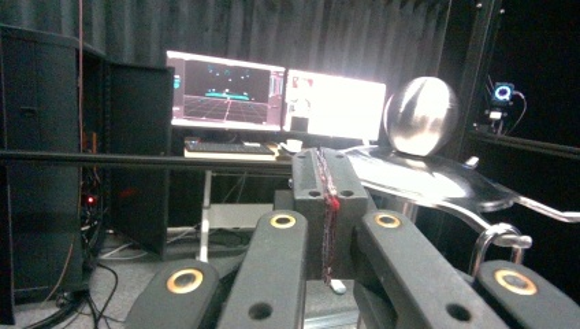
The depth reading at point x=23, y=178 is 1143mm.
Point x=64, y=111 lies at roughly 1159mm from the camera.
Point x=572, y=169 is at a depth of 1044mm.
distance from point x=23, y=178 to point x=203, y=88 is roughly 809mm
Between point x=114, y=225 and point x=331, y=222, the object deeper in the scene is point x=114, y=225.
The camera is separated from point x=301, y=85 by 1618mm.
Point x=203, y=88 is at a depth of 1468mm.
